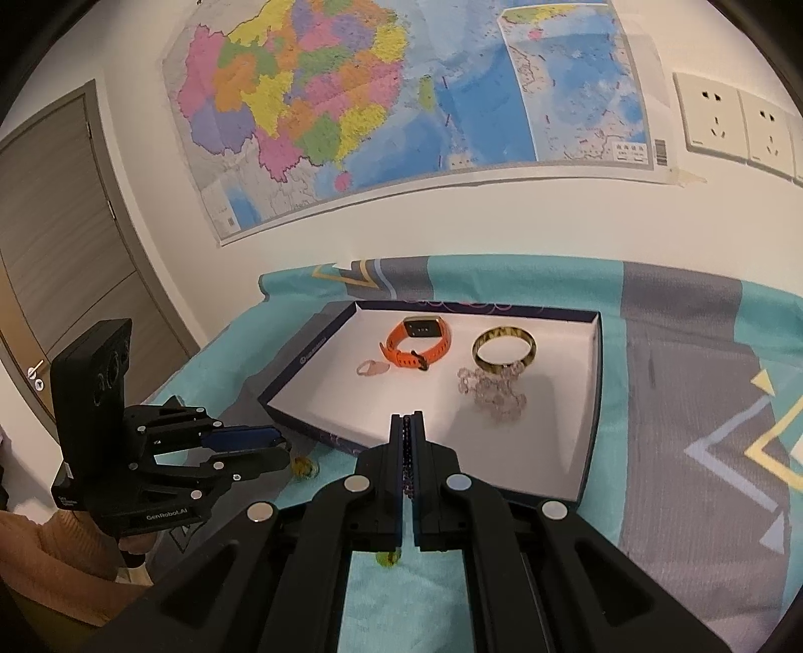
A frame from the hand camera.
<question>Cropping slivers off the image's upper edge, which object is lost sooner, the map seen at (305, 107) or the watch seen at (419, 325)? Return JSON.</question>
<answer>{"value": "the map"}</answer>
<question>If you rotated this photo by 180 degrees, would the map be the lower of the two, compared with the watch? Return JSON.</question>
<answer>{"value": "yes"}</answer>
